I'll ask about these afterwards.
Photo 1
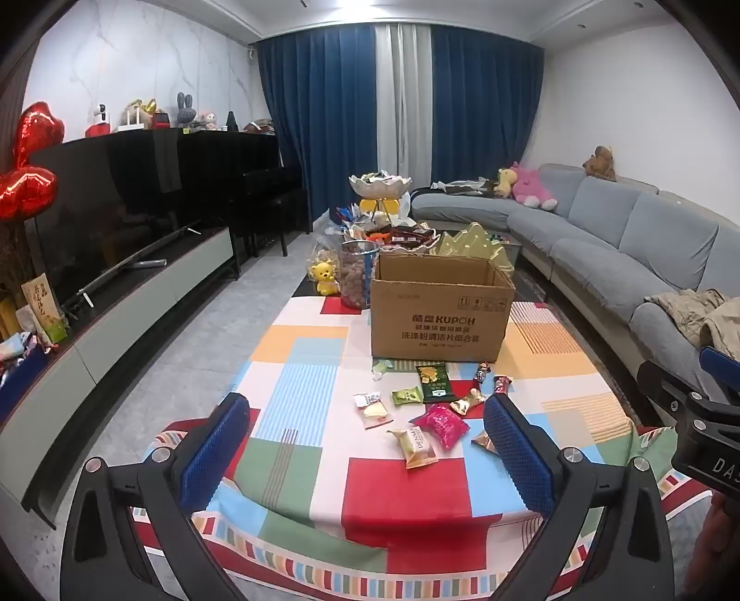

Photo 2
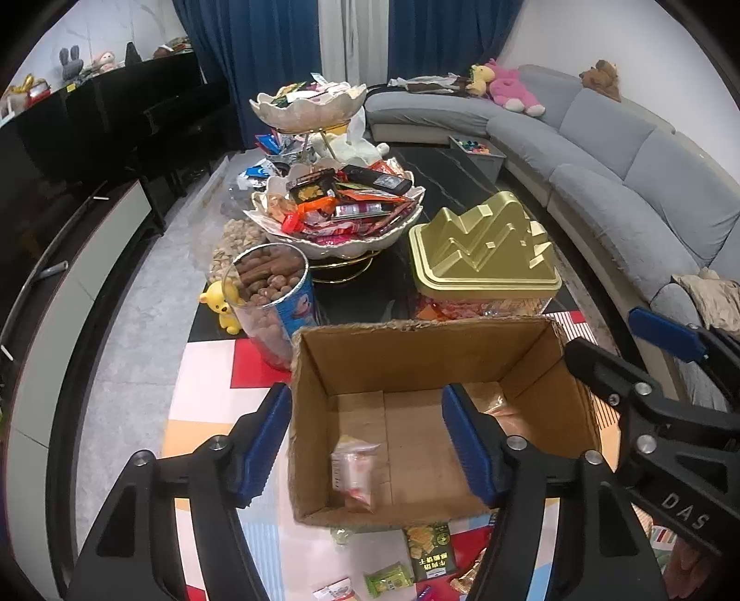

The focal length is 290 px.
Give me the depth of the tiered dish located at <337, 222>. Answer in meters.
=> 0.387
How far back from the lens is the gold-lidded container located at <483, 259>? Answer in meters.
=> 0.307
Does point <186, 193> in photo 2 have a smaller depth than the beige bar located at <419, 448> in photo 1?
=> no
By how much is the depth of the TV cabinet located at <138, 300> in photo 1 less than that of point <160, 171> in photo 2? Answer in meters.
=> 0.266
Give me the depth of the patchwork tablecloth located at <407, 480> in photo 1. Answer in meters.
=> 0.306
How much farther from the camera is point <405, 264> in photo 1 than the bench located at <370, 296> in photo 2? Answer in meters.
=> 0.111
